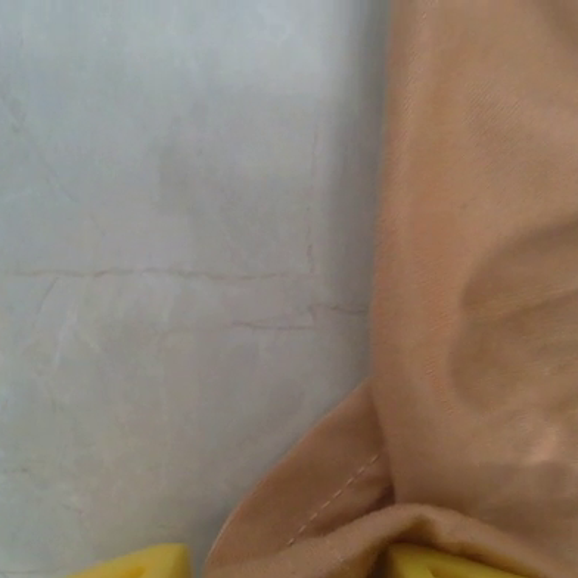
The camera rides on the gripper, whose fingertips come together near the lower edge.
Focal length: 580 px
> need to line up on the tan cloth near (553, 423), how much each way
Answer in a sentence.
Centering the claw on the tan cloth means moving it 4.2 cm to the right and 2.3 cm up.
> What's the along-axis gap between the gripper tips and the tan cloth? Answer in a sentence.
The fingertips would draw even with the tan cloth after a forward move of 0.8 cm.
